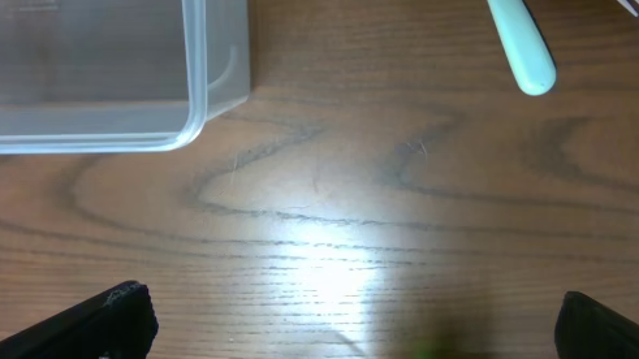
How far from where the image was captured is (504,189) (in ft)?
0.845

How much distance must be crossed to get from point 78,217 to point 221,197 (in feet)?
0.367

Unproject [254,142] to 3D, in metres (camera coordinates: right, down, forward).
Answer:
(-0.042, -0.024, 0.279)

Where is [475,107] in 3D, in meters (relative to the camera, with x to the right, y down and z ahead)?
(0.095, -0.044, 0.248)

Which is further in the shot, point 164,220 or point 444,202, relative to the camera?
point 164,220

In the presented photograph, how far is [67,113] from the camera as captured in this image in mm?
297

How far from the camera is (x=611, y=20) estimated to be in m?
0.222

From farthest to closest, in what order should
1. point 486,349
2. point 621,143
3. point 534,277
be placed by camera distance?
point 486,349
point 534,277
point 621,143

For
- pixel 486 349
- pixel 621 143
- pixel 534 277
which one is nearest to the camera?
pixel 621 143

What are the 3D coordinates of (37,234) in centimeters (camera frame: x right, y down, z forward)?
(-20.9, 4.1, 32.8)

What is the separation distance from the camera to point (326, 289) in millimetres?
299

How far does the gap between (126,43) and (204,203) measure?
11.5cm

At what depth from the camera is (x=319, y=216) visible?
285mm

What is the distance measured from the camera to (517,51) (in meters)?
0.230

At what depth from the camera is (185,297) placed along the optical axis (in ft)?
1.052

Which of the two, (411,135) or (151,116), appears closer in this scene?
(411,135)

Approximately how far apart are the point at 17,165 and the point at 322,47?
9.29 inches

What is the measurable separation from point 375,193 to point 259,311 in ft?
0.408

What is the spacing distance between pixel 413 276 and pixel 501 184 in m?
0.085

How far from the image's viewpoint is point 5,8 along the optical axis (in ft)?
0.930

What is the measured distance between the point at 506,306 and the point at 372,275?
0.304ft

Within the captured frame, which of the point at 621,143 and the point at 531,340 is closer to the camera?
the point at 621,143

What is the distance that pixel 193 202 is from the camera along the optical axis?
29.8 centimetres
